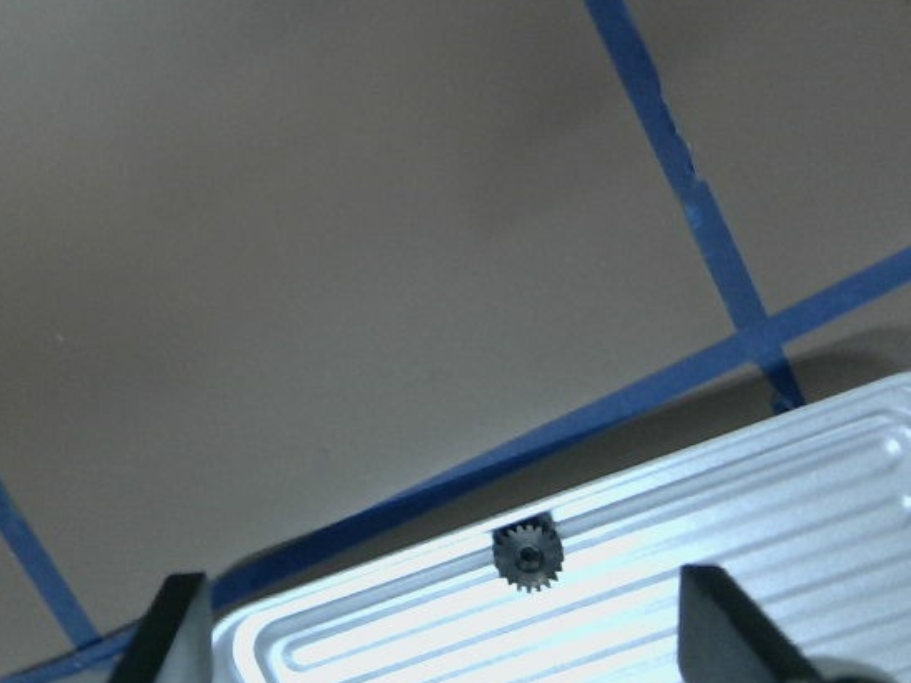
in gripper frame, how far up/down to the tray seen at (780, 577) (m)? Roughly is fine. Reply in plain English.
It's 0.04 metres down.

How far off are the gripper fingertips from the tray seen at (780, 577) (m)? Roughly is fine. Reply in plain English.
About 0.15 metres from the tray seen at (780, 577).

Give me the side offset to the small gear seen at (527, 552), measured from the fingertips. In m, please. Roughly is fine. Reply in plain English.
Probably 0.03 metres to the right.

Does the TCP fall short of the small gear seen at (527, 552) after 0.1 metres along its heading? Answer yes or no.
no

